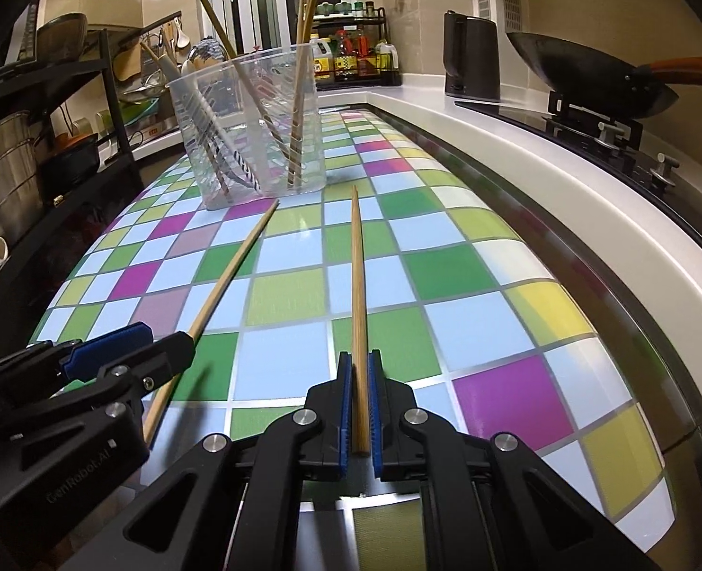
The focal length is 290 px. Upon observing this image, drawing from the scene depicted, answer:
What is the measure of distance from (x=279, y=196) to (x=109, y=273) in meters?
0.20

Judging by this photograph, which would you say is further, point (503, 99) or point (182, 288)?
point (503, 99)

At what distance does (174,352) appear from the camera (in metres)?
0.11

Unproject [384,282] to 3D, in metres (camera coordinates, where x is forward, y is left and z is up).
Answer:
(0.172, -0.020, 0.002)

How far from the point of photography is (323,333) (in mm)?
149

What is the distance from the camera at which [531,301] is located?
144 mm

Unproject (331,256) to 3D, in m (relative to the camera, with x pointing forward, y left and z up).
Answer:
(0.198, 0.013, 0.020)

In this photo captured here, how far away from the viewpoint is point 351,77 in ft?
3.33

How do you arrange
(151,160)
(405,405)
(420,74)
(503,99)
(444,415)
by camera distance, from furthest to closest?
(420,74) → (151,160) → (503,99) → (444,415) → (405,405)

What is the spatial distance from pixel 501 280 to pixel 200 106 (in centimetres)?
29.9

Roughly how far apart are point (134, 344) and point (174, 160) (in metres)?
0.92

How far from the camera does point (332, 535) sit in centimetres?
7.6

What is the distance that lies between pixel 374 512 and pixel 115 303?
24.1cm

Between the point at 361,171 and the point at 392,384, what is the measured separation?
0.889ft

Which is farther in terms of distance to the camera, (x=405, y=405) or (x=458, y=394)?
(x=458, y=394)

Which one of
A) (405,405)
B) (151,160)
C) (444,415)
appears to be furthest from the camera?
(151,160)

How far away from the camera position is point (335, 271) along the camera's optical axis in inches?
7.32

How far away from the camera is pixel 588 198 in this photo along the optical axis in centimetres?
14.3

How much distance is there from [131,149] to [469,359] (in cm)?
109.3

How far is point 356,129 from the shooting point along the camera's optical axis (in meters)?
0.48

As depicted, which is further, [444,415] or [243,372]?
[243,372]

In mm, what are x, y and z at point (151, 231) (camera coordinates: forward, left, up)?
(274, 230, 63)

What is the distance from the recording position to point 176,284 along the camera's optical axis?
7.66 inches
